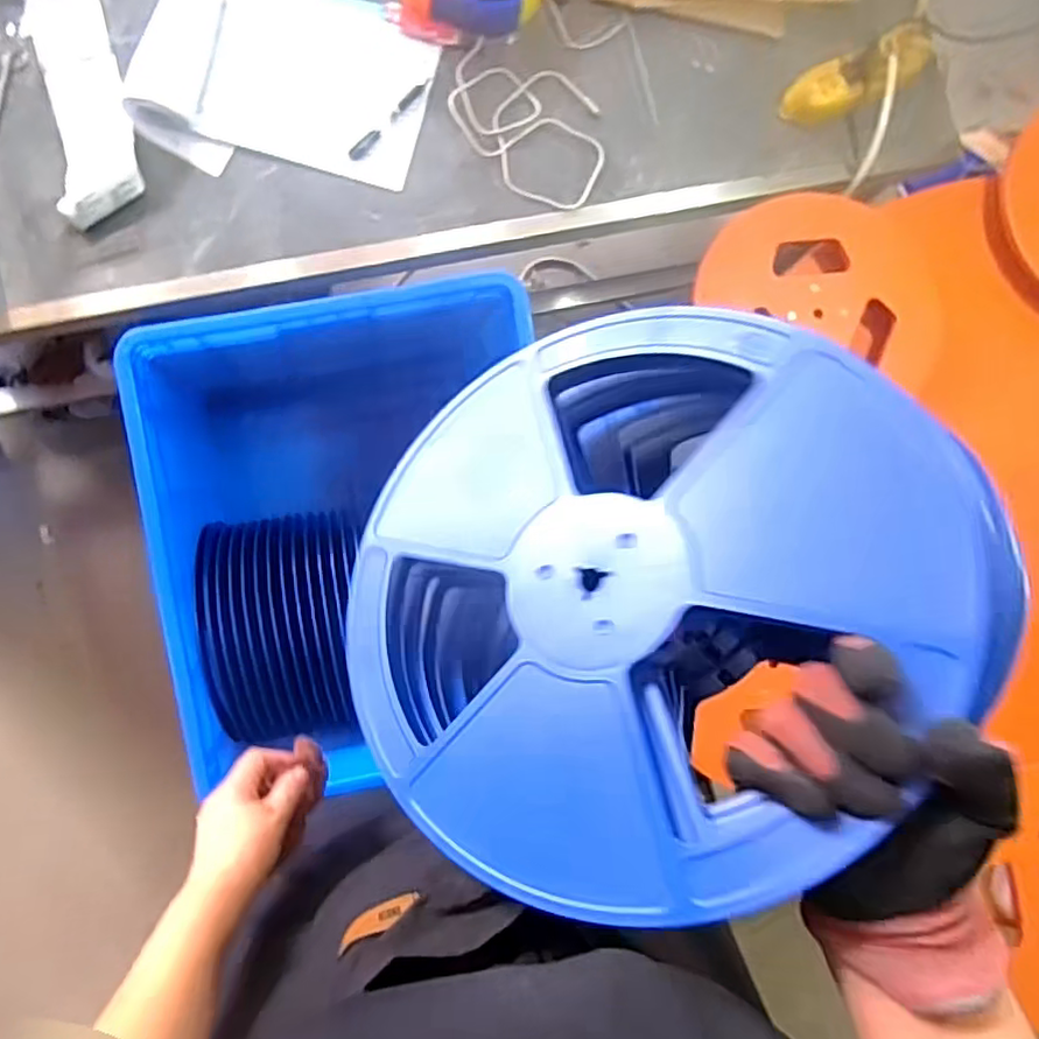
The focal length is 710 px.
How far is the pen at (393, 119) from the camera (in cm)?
86.3
